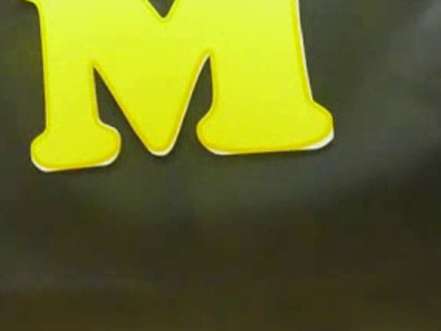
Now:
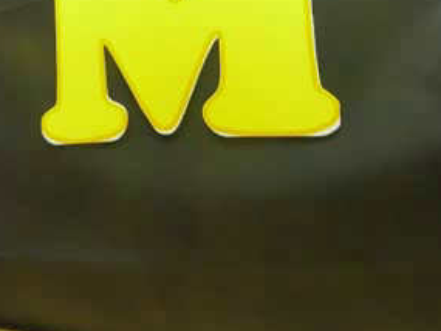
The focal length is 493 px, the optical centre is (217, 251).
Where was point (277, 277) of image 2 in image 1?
[278, 291]
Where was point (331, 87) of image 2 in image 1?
[323, 100]
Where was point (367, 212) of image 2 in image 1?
[363, 221]
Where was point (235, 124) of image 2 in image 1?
[231, 142]
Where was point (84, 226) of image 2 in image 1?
[78, 252]
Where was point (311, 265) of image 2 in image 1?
[311, 276]
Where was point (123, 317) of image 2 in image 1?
out of view
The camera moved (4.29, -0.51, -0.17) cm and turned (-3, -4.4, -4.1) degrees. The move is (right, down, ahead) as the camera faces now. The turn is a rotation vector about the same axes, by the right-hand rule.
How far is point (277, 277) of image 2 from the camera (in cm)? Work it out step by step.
In image 1: (278, 291)
Lens distortion: too large to triangulate
Estimated depth ≈ 58.3 cm
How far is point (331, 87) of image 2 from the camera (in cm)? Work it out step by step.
In image 1: (323, 100)
Lens distortion: too large to triangulate
Estimated depth ≈ 46.3 cm
